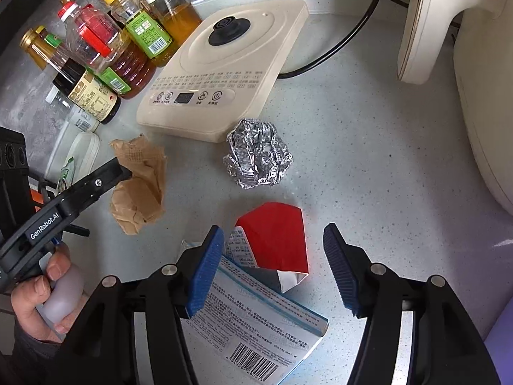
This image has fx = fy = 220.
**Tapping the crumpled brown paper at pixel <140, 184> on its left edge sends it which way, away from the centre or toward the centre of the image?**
Toward the centre.

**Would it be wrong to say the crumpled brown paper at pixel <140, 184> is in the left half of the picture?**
No.

